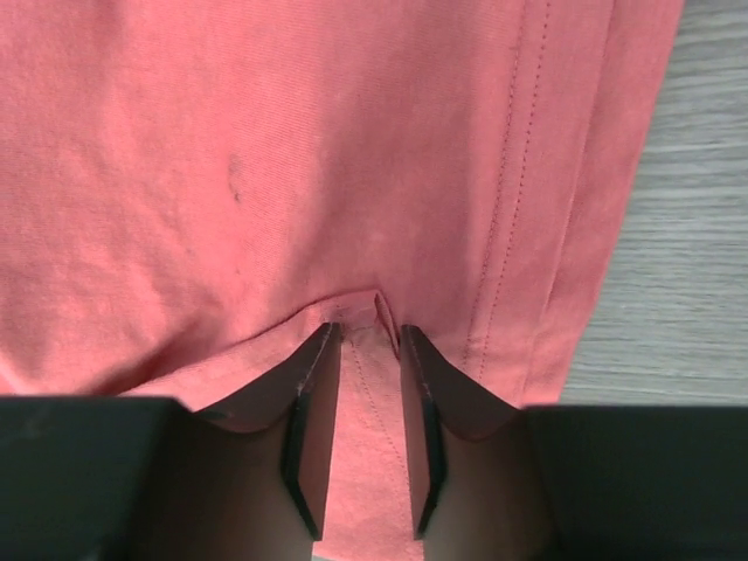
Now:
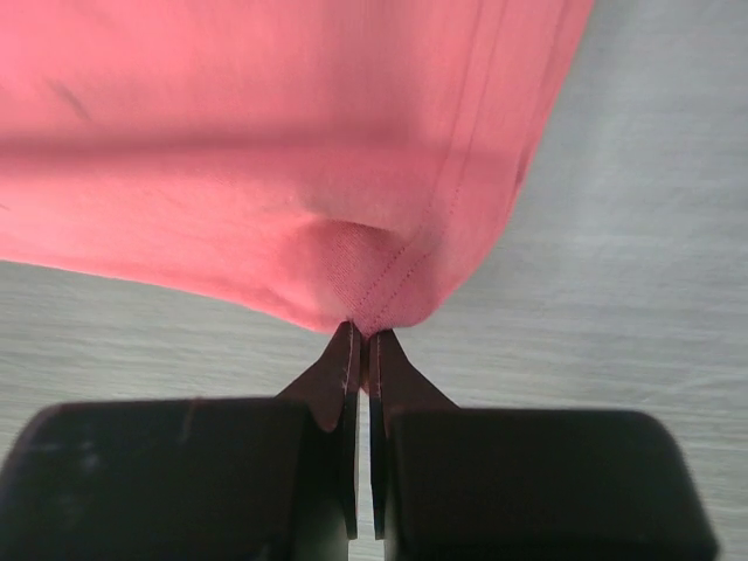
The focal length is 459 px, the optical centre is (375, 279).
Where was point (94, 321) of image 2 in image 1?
out of view
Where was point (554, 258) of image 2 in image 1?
out of view
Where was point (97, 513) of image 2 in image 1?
on the gripper
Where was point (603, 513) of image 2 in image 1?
on the gripper
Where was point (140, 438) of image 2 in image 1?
on the gripper
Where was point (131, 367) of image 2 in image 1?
out of view
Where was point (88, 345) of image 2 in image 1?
out of view
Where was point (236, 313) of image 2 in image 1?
out of view
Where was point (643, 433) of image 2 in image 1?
on the gripper
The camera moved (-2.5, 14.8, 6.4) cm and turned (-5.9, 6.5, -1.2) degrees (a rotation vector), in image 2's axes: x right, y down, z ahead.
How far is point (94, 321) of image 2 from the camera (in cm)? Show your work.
In image 1: out of view, so can't triangulate
Estimated depth ≈ 19.4 cm
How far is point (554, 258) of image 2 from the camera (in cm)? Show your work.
In image 1: out of view, so can't triangulate
Estimated depth ≈ 15.5 cm
